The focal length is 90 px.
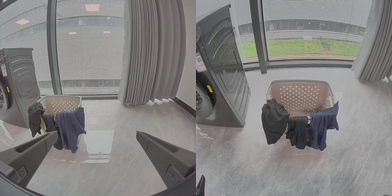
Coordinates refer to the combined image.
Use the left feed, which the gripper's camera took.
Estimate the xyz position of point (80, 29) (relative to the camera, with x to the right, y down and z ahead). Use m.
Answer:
(-0.245, -0.967, 0.964)

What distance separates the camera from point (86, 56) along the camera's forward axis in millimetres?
1161

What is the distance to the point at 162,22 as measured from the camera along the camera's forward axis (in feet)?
2.303

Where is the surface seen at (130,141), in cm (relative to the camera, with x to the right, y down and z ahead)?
(29.4, 39.5, 70.3)

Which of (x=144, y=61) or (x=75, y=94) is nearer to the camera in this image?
(x=144, y=61)

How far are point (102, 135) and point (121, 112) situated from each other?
1.423 ft

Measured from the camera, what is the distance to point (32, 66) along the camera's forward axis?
78.6cm

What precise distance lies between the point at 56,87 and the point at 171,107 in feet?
6.095

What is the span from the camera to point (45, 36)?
947 millimetres

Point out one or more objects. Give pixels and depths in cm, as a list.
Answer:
- navy garment (70, 127): 53.3 cm
- laundry basket (63, 102): 77.0 cm

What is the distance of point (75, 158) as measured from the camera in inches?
22.32

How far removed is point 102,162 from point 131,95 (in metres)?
0.891

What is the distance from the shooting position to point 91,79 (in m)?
1.332

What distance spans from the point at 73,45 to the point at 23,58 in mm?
714

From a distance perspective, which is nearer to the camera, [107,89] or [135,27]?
[135,27]

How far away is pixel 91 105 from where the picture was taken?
48.69 inches

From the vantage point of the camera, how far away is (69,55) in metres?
1.141

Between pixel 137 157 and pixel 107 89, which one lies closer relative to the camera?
pixel 137 157
